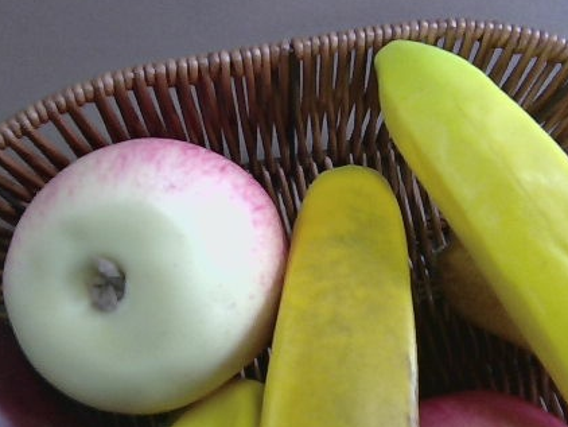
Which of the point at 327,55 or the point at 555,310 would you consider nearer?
the point at 555,310

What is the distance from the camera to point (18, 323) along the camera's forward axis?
0.548 feet

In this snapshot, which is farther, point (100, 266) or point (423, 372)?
point (423, 372)

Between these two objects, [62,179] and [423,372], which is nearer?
[62,179]

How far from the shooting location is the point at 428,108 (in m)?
0.179

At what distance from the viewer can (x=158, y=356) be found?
16.1cm

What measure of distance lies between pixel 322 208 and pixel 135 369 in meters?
0.065

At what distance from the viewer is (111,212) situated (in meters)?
0.162

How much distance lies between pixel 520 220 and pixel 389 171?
88 millimetres

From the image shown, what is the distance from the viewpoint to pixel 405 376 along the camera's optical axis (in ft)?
0.433

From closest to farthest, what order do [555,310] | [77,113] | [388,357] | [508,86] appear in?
[388,357]
[555,310]
[77,113]
[508,86]

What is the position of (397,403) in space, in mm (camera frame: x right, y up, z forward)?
(23, -39, 128)

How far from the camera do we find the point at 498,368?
240 millimetres

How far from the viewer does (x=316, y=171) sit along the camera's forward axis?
9.41 inches

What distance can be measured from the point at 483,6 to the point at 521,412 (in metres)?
0.164

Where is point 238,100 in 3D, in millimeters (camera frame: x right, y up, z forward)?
(-16, 39, 214)

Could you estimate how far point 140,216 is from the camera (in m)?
0.161

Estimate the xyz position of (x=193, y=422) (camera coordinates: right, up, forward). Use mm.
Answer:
(-25, -57, 168)

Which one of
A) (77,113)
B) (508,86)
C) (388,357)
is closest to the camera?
(388,357)

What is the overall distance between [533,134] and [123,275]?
0.115 metres

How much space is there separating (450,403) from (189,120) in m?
0.127

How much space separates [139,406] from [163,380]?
0.011 meters

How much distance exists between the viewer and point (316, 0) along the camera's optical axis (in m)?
0.252
